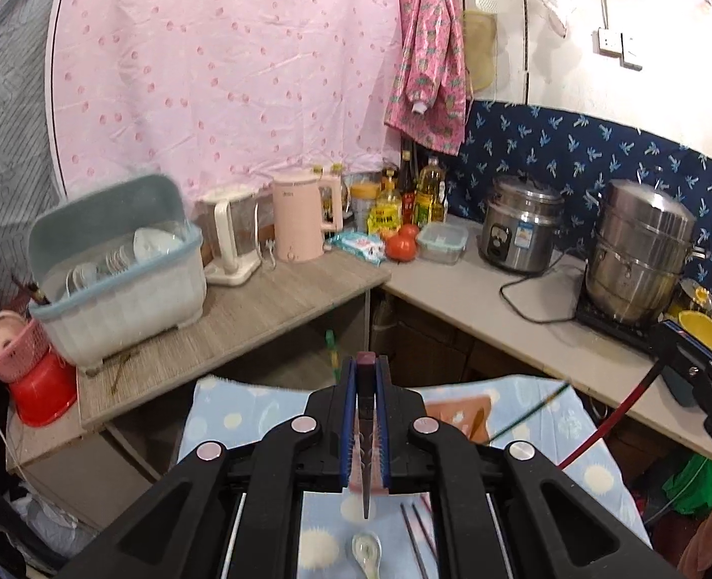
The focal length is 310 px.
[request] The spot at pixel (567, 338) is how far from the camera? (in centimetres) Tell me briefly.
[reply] The spot at pixel (567, 338) sits 60.4 centimetres from the camera.
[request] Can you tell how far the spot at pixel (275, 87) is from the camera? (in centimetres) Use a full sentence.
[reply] Seen from the camera, the spot at pixel (275, 87) lies at a depth of 73.9 centimetres.
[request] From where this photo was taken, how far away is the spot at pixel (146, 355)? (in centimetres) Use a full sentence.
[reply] Seen from the camera, the spot at pixel (146, 355) lies at a depth of 51.7 centimetres.
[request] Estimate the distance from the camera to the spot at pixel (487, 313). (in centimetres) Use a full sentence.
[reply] Looking through the camera, the spot at pixel (487, 313) is about 69.7 centimetres away.
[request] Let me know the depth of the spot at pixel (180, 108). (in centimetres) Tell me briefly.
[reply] The depth of the spot at pixel (180, 108) is 57.6 centimetres.
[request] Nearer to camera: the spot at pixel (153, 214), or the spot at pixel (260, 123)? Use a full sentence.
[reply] When the spot at pixel (153, 214) and the spot at pixel (260, 123) are compared by distance to the camera, the closer is the spot at pixel (153, 214).
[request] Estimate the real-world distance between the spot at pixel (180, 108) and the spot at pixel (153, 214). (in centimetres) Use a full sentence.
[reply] The distance from the spot at pixel (180, 108) to the spot at pixel (153, 214) is 27.2 centimetres.
